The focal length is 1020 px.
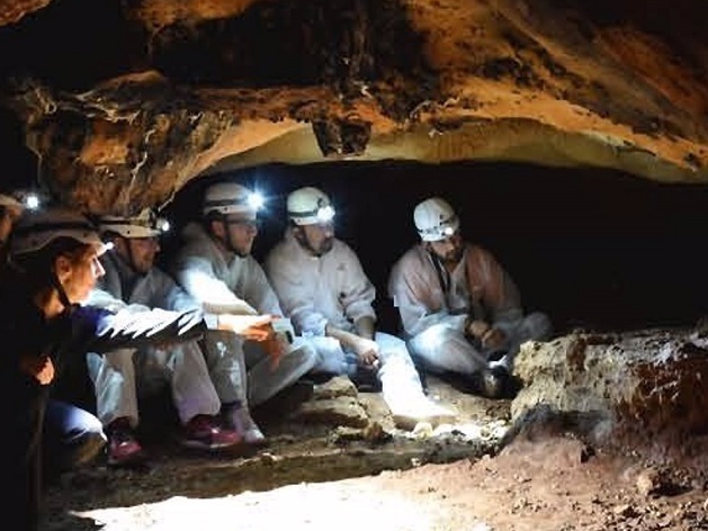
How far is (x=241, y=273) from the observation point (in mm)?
9440

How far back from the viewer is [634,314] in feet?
35.8

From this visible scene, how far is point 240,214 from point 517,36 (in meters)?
4.37

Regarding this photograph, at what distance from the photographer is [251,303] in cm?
946

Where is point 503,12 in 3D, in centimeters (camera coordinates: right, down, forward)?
(70, -117, 468)

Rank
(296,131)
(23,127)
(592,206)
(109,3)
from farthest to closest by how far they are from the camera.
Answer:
1. (592,206)
2. (296,131)
3. (23,127)
4. (109,3)

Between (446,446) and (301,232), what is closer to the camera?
(446,446)

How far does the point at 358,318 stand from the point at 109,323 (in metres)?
4.62

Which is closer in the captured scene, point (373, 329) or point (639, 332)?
point (639, 332)

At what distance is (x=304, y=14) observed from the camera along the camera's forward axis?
5814mm

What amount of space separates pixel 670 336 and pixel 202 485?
346 cm

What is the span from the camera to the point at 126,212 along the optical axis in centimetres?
807

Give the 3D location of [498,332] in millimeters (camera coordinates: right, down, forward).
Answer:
(1436, 667, 10049)

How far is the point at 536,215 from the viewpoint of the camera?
12.5 m

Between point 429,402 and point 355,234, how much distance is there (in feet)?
14.3

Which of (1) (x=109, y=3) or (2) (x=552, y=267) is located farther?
(2) (x=552, y=267)

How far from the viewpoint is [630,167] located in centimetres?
1046

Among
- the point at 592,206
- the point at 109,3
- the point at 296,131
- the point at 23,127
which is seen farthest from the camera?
the point at 592,206

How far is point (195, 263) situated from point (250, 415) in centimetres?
141

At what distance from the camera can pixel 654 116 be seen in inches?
208

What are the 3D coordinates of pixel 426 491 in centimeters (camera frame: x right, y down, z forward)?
(41, 128, 577)

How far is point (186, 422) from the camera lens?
7896mm

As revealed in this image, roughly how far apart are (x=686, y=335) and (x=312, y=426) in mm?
3067
